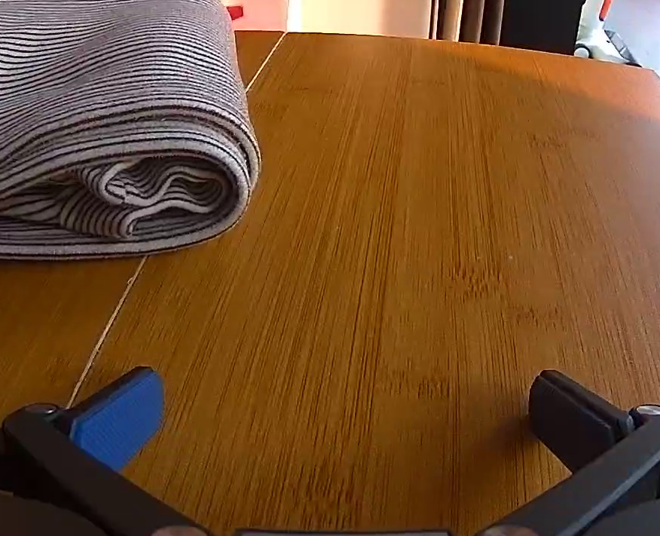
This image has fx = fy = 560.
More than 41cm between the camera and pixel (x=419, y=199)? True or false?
False.

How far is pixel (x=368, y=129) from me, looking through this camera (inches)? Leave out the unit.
10.6

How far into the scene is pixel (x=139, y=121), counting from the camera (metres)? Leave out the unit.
0.179

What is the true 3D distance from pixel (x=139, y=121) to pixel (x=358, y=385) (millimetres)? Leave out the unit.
112

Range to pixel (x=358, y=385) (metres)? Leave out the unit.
0.161

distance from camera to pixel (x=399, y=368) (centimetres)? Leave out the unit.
16.6

